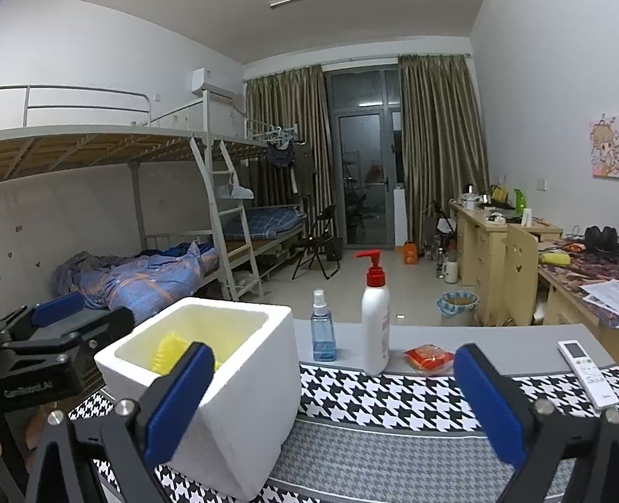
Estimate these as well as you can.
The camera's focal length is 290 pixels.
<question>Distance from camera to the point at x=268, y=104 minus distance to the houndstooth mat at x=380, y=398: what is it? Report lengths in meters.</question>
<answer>3.59m.</answer>
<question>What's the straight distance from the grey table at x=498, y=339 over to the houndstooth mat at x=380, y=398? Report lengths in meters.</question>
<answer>0.28m.</answer>
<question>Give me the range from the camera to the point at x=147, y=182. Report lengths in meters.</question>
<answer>2.56m.</answer>
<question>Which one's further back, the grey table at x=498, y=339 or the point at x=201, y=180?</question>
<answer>The point at x=201, y=180.</answer>
